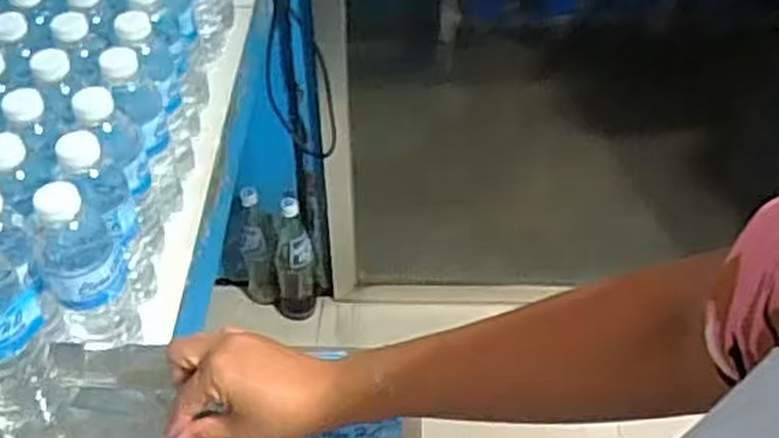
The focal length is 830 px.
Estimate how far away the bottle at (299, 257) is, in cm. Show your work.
Opposite edges: (291, 196), (301, 320)
True size ≈ 25.2 cm
Apparent size = √((301 - 291)² + (320 - 196)²) = 124 px
Depth = focal length × true size / apparent size = 830 × 25.2 / 124 = 168.7 cm
